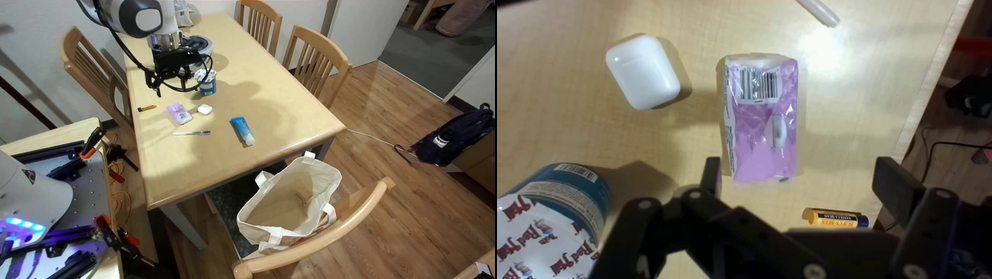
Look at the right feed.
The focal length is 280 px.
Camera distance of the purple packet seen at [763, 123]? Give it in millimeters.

250

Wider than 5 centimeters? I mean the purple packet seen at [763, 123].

Yes

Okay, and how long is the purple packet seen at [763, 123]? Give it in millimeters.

114

